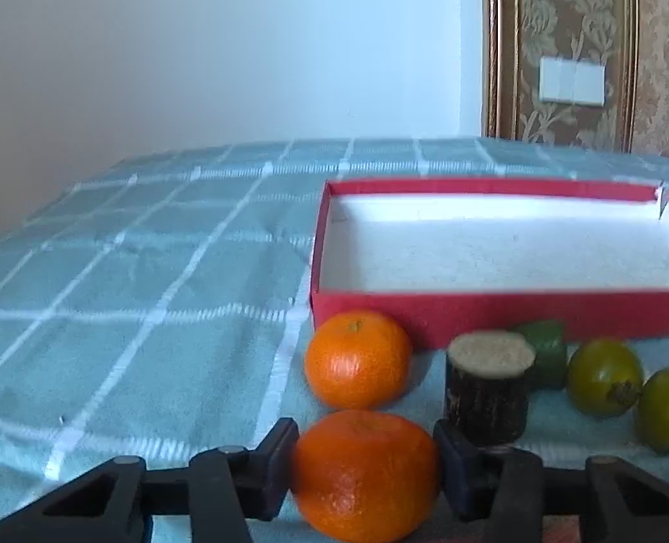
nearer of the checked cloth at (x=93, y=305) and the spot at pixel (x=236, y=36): the checked cloth at (x=93, y=305)
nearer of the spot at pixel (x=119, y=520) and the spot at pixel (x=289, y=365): the spot at pixel (x=119, y=520)
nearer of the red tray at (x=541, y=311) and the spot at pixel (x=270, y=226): the red tray at (x=541, y=311)
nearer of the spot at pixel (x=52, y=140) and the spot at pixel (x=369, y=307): the spot at pixel (x=369, y=307)
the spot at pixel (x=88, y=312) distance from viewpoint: 285 mm
